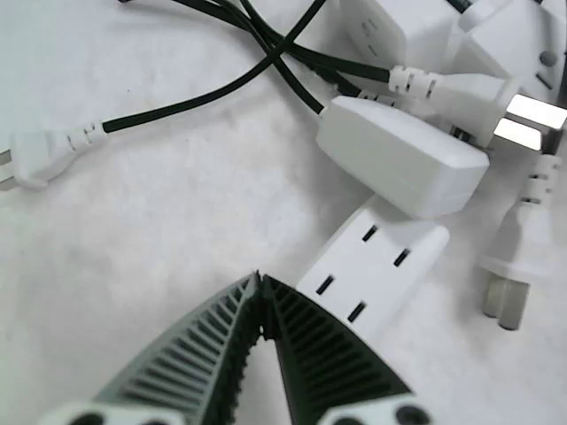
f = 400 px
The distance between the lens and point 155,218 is 144 millimeters.
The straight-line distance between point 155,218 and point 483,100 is 113 millimeters.
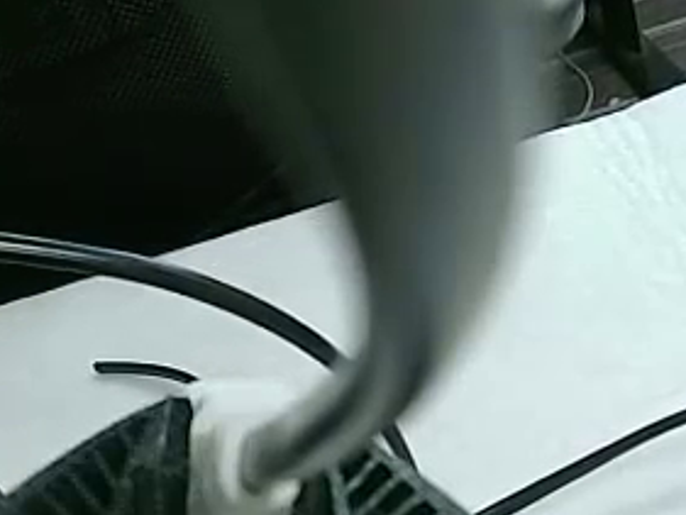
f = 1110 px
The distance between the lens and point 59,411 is 400 millimeters.
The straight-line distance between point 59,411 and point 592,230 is 199 millimeters.
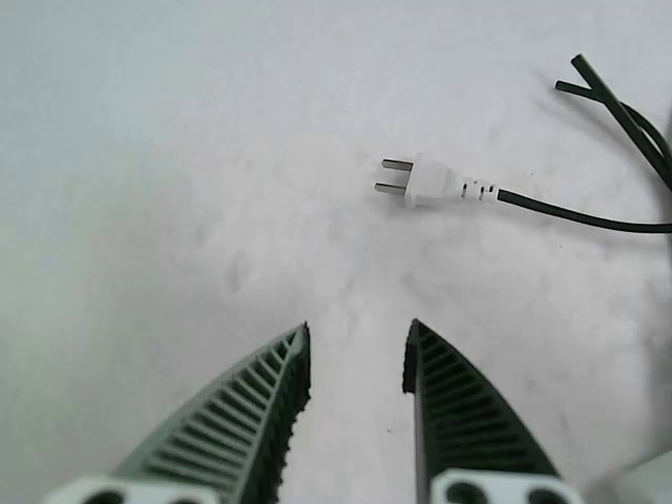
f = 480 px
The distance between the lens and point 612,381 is 163 millimeters.
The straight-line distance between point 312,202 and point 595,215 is 108 millimeters.
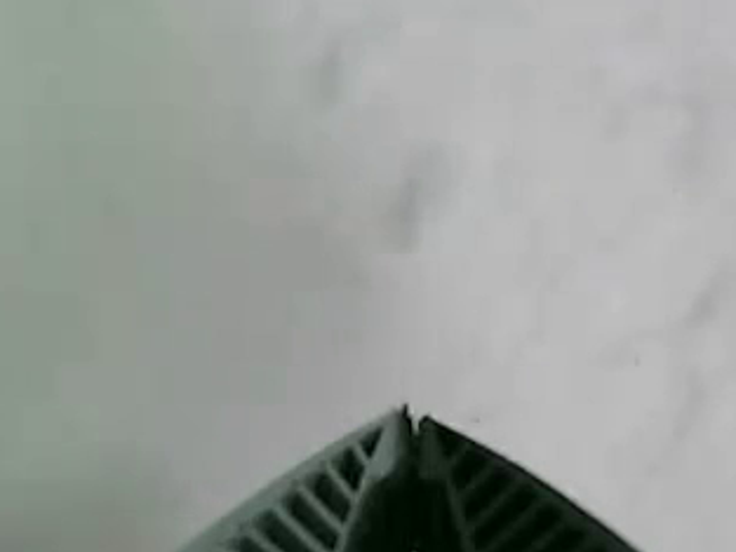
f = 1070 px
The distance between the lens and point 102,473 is 160 millimeters.
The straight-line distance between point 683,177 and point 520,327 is 33 millimeters.
